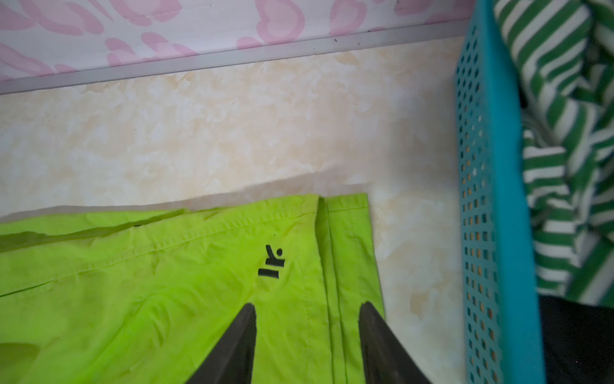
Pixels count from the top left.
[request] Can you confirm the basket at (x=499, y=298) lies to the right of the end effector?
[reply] Yes.
